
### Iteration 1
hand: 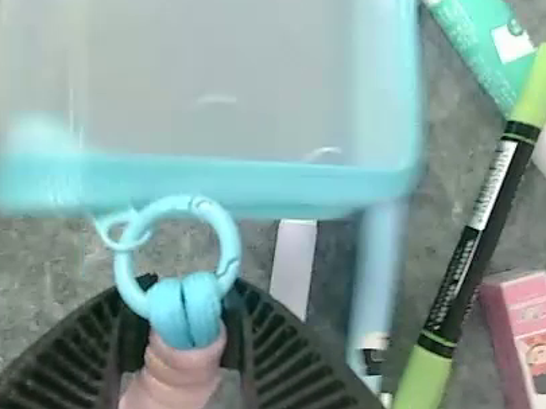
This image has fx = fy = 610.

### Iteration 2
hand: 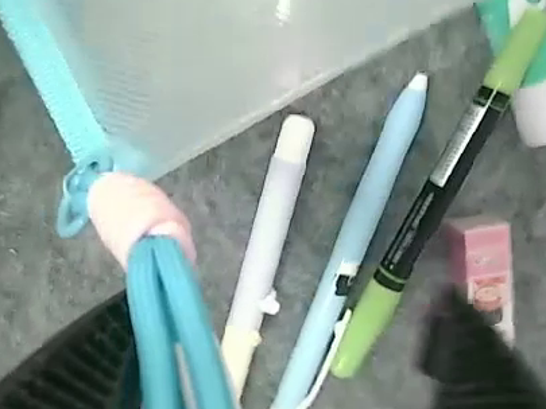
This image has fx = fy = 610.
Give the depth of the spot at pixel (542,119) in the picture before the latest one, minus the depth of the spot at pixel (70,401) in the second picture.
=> 0.103 metres
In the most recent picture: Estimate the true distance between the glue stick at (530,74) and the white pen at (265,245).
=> 0.101 metres
